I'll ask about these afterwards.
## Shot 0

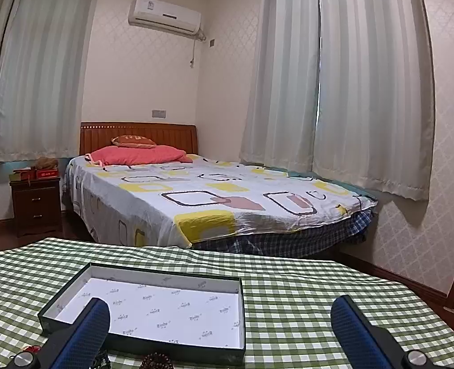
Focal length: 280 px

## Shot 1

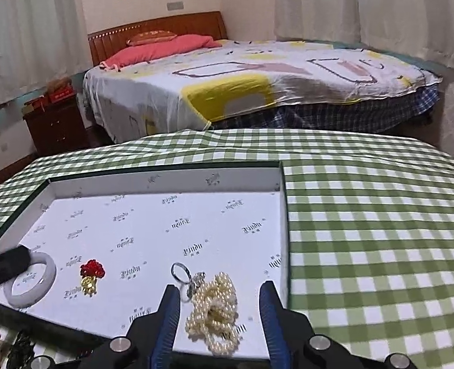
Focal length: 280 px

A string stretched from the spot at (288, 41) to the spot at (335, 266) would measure 2.2 metres.
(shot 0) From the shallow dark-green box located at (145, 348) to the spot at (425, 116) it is 1.8 metres.
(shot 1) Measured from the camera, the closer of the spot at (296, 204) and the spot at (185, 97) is the spot at (296, 204).
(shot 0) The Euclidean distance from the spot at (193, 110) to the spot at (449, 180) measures 2.8 metres.
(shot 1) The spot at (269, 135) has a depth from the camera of 0.5 metres.
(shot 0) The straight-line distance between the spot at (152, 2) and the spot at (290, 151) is 2.3 metres.
